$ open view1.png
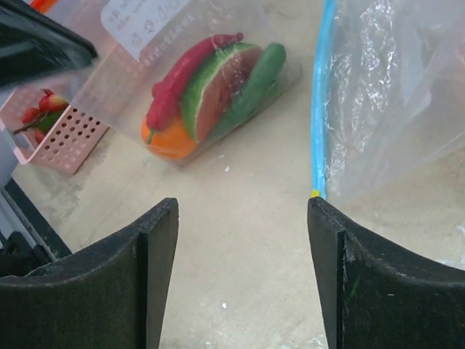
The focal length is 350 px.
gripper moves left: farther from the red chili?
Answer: no
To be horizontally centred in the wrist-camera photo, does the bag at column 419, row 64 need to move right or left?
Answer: left
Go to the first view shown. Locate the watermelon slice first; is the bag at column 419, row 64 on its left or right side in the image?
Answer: right
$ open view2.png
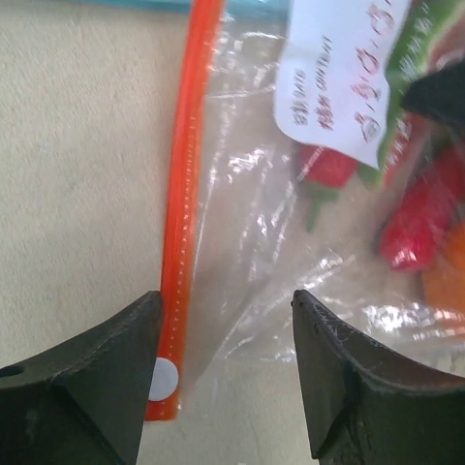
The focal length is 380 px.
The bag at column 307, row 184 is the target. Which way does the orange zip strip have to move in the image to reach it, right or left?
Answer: right
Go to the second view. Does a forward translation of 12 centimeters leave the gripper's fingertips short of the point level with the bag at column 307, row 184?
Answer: no
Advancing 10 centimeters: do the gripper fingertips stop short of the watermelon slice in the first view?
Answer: yes
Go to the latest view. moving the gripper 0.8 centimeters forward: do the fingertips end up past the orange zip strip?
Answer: no
